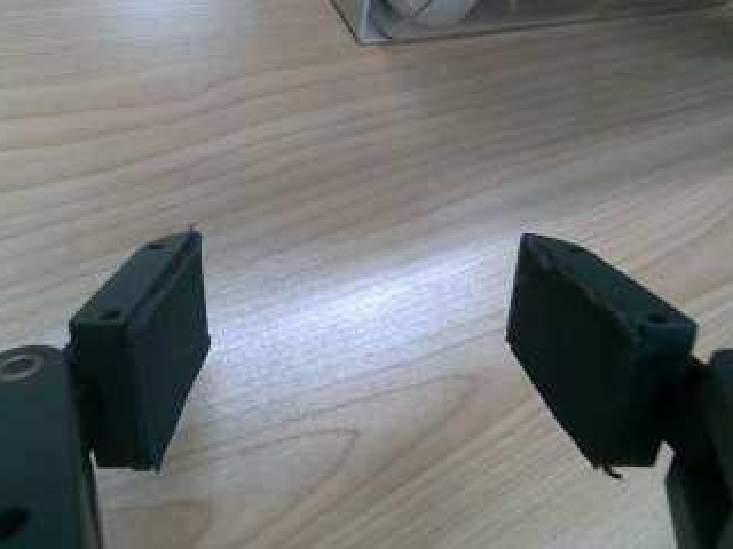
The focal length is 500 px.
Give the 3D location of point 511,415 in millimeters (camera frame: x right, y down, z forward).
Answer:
(40, 39, 143)

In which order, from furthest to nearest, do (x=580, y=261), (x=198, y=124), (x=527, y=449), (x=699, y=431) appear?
(x=198, y=124)
(x=527, y=449)
(x=580, y=261)
(x=699, y=431)

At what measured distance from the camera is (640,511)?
140 millimetres

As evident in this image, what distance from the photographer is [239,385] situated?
4.89 inches

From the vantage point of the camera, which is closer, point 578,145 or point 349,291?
point 349,291

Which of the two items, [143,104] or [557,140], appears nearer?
[143,104]

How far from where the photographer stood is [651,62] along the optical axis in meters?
0.26

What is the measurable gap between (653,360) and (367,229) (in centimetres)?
9.8

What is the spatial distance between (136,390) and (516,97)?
0.648 ft

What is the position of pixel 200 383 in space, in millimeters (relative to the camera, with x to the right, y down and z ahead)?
(-42, 27, 122)

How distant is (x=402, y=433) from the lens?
131 millimetres

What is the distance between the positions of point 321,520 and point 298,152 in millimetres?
113

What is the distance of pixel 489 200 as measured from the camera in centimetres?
18.1

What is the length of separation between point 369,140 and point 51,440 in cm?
14.7

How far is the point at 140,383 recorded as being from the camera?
6.9 centimetres

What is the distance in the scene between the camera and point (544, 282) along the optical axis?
9.6 cm

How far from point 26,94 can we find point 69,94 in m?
0.01

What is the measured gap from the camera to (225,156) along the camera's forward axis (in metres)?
0.16

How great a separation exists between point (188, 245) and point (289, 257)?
0.182ft

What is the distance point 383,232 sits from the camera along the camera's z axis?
161 millimetres

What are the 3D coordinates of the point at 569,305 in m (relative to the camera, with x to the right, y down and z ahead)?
(0.035, 0.005, 0.089)

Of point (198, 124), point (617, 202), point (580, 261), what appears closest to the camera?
point (580, 261)

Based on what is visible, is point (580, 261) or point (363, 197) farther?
point (363, 197)
